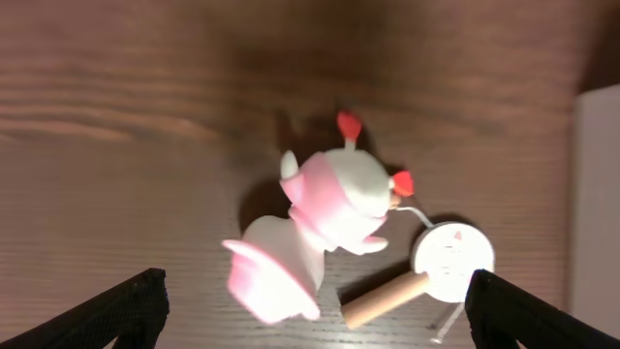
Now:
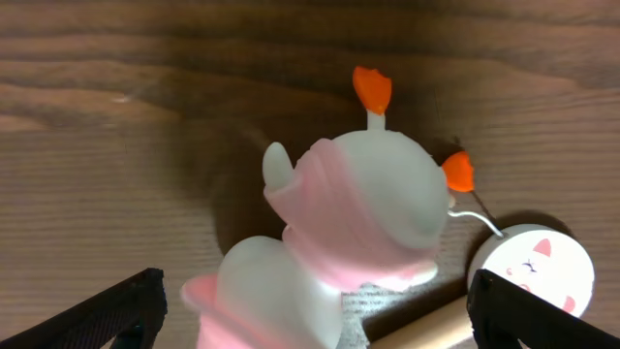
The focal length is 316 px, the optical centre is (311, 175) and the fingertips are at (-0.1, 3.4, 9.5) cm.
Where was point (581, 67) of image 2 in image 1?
[478, 121]
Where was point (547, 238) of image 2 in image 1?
[462, 230]
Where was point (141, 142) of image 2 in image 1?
[196, 151]
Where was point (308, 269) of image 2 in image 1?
[302, 232]
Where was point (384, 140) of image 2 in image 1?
[354, 154]
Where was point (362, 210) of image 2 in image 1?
[338, 193]
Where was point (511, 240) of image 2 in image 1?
[438, 229]
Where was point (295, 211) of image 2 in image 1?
[299, 194]
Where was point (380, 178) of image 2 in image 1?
[350, 175]
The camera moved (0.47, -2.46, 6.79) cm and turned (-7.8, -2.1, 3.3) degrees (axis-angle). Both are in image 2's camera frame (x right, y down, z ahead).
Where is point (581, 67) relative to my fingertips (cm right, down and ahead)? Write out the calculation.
In image 1: (478, 121)
Lens distortion: small
Corrected for the turn = (478, 121) rotated by (7.8, 2.1, -3.3) degrees = (495, 63)
Shift in x = 495 − 581 = -86 px
Pixels from centre = 495 − 311 = 184 px
Depth = (focal length × move right − pixels from centre × move ahead) ÷ shift = (316 × 0.47 − 184 × 6.79) ÷ (-86) = (148.52 − 1249.36) ÷ (-86) = -1100.84 ÷ (-86) = 12.8 cm
Right of the camera ≈ 11.1 cm
Down from the camera ≈ -4.4 cm
From the fingertips = (right, down, depth) − fingertips = (11.1, -4.4, 12.8) − (-0.1, 3.4, 9.5) = (11.2, -7.8, 3.3) cm
Would closing now pinch that exact spot? no
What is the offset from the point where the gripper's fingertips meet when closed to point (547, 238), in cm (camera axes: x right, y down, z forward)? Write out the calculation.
In image 1: (462, 230)
Lens distortion: small
Corrected for the turn = (462, 230) rotated by (7.8, 2.1, -3.3) degrees = (476, 178)
Shift in x = 476 − 547 = -71 px
Pixels from centre = 476 − 311 = 165 px
Depth = (focal length × move right − pixels from centre × move ahead) ÷ shift = (316 × 0.47 − 165 × 6.79) ÷ (-71) = (148.52 − 1120.35) ÷ (-71) = -971.83 ÷ (-71) = 13.7 cm
Right of the camera ≈ 10.4 cm
Down from the camera ≈ 2.8 cm
From the fingertips = (right, down, depth) − fingertips = (10.4, 2.8, 13.7) − (-0.1, 3.4, 9.5) = (10.5, -0.6, 4.2) cm
Would closing now pinch that exact spot? no
